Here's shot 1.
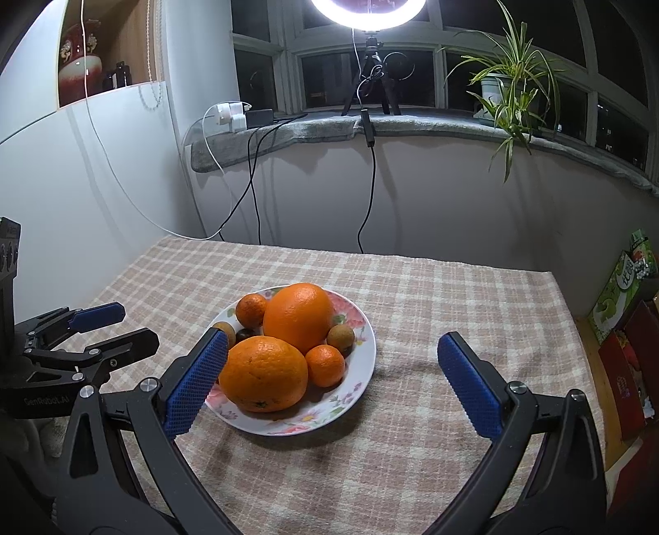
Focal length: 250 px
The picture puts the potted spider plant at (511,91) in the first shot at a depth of 23.2 cm.
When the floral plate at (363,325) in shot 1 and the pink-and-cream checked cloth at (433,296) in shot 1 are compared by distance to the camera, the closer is the floral plate.
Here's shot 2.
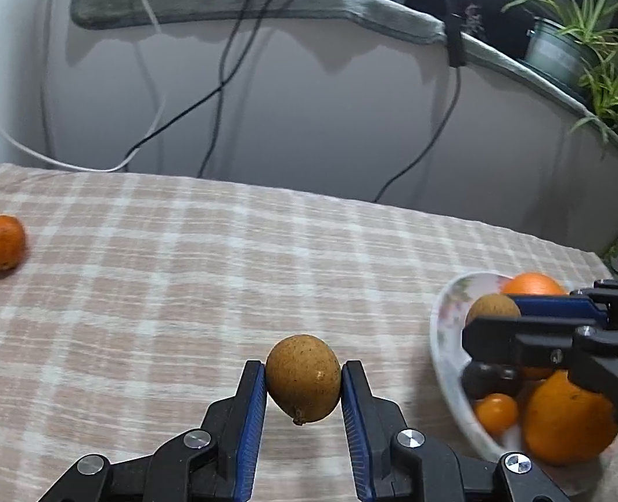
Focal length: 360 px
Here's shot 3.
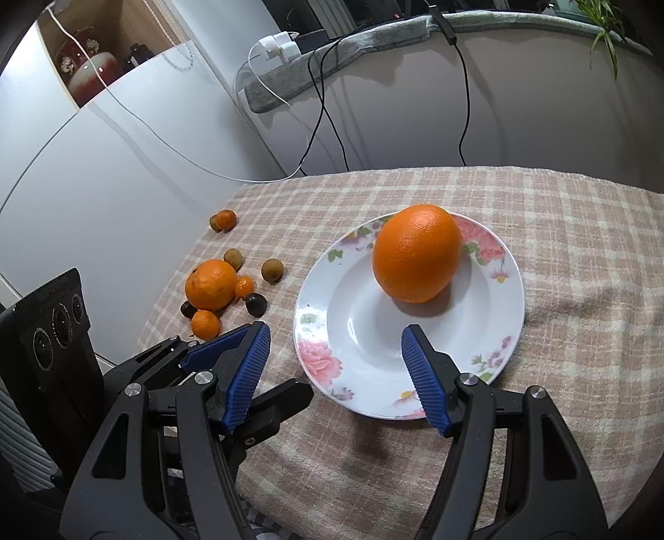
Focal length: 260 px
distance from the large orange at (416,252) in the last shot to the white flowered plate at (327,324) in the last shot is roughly 9.5 cm
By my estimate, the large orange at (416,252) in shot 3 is 15.9 cm from the camera.
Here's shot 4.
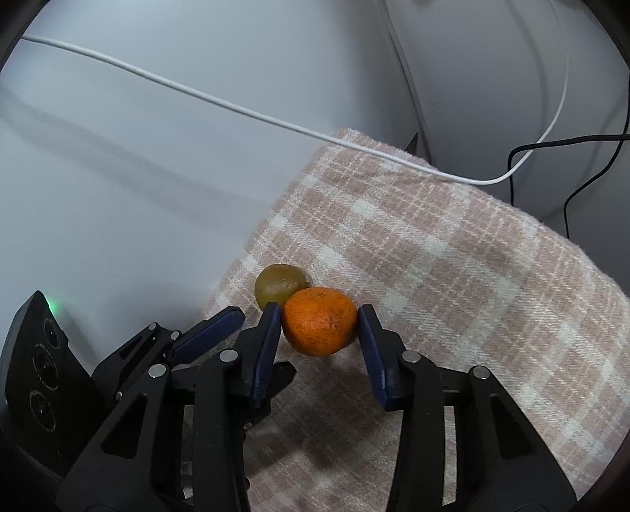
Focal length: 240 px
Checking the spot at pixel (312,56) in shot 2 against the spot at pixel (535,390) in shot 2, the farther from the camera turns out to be the spot at pixel (312,56) in shot 2.
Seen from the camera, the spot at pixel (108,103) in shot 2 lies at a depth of 36.3 cm.
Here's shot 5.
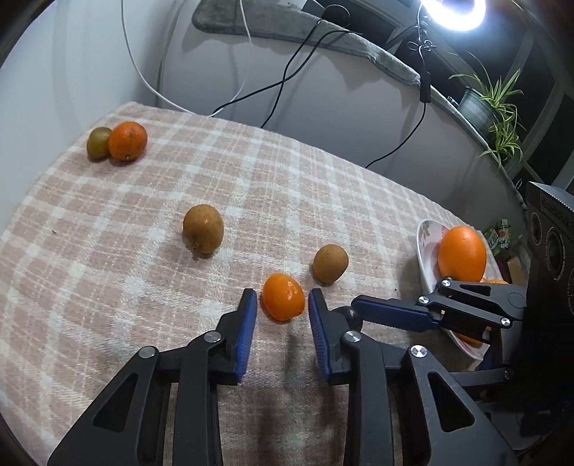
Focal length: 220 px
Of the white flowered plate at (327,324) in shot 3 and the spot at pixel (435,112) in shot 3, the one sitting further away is the spot at pixel (435,112) in shot 3.
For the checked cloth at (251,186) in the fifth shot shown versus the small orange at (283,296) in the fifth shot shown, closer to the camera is the small orange.
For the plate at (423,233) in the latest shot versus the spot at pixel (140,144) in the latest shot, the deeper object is the plate at (423,233) in the latest shot.
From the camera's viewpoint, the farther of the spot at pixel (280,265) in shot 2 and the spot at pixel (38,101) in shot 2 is the spot at pixel (38,101) in shot 2.
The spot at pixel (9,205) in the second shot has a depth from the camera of 21.6 cm.
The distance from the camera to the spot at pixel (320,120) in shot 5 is 39.0 cm.
